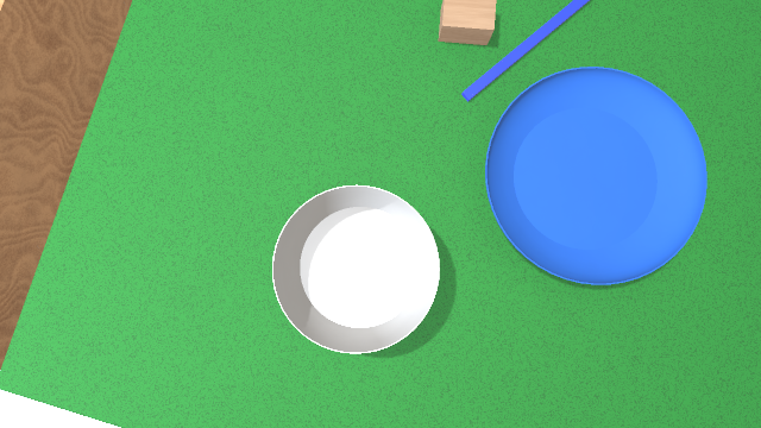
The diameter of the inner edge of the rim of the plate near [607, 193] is 0.231m.
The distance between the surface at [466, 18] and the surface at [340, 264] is 0.300m.
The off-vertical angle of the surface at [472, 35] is 0°.
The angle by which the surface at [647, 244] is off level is 26°.
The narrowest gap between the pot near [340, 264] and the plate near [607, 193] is 0.077m.
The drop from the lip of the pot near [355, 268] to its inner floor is 0.084m.
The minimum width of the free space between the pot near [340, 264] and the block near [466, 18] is 0.197m.
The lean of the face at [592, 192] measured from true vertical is 90°.
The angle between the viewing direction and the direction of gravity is 5°.
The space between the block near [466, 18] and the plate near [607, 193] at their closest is 0.071m.
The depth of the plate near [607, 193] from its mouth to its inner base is 0.028m.
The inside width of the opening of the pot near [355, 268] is 0.154m.
